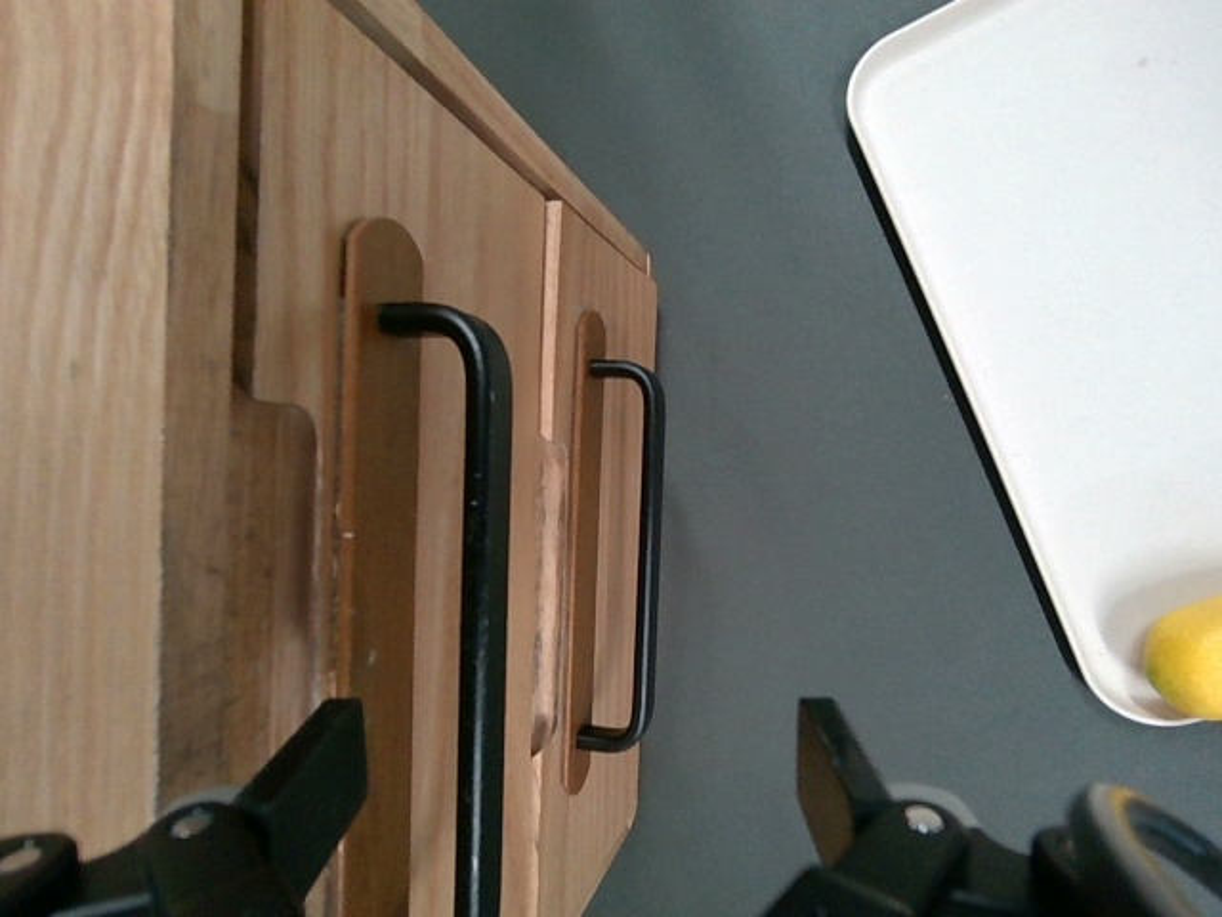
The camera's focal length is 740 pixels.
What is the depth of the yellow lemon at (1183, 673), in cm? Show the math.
True span ≈ 4.9 cm
Edge pixels: (1183, 606), (1183, 713)
Apparent span = 713 − 606 = 107 px
Distance from the camera = focal length × true span ÷ apparent span = 740 × 4.9 ÷ 107 = 33.9 cm
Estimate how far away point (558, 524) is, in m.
0.300
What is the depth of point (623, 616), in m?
0.369
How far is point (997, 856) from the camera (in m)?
0.095
